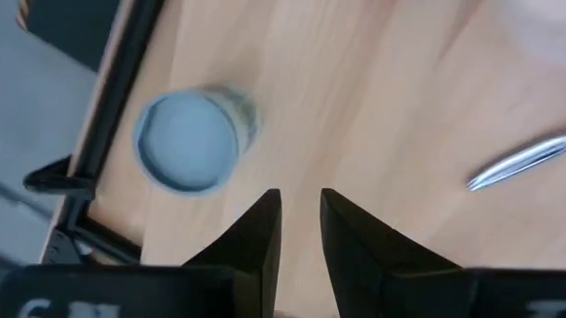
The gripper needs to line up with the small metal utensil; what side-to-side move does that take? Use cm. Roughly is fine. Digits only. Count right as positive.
+23
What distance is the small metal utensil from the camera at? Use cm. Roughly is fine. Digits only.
26
